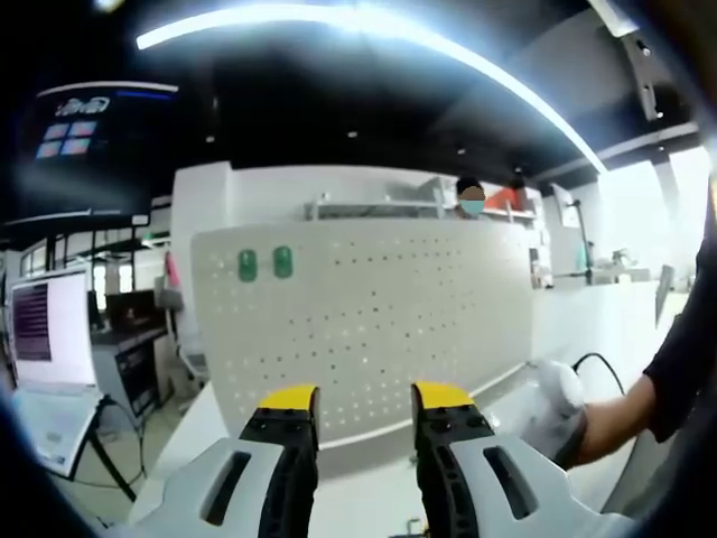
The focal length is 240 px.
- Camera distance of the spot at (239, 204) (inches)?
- 97.7 in
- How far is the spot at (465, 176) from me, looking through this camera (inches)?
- 132.8 in
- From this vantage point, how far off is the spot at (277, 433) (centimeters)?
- 6.8 cm
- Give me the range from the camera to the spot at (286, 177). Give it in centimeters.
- 264.1 cm
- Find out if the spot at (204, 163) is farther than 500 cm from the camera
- no
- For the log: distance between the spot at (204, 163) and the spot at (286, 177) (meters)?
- 1.087 m
